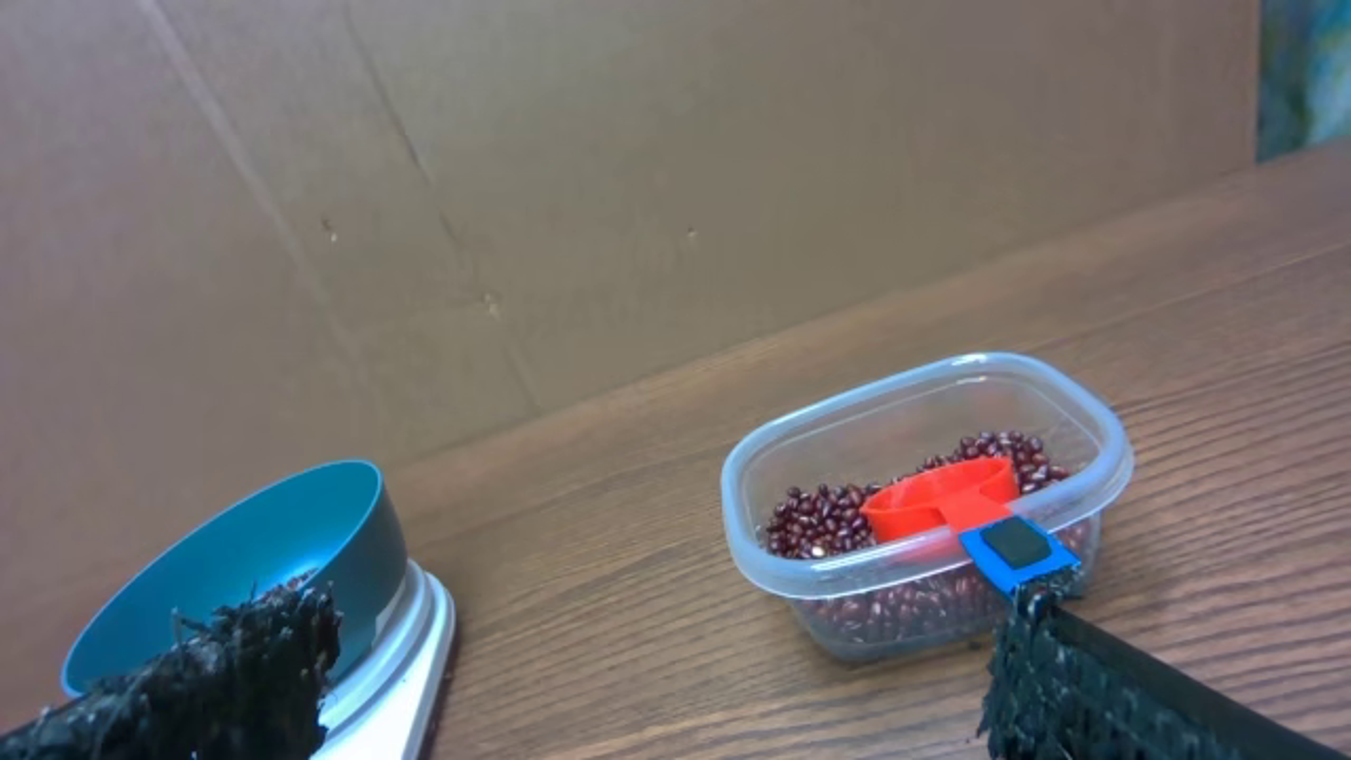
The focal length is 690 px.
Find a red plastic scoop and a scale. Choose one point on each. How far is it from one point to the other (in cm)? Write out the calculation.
Red plastic scoop: at (955, 497), depth: about 26.7 cm
Scale: at (376, 708), depth: about 34.0 cm
Gap across the image: about 28.4 cm
Depth gap = 34.0 - 26.7 = 7.3 cm
Total distance = sqrt(gap across the image^2 + depth gap^2) = sqrt(28.4^2 + 7.3^2) = 29.3 cm
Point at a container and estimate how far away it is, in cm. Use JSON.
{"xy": [898, 598], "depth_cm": 25.6}
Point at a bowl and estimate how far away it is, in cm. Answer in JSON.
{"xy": [317, 524], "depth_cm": 44.1}
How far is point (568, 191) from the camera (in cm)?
57.1
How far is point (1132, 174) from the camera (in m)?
0.57
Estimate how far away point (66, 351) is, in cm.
62.3
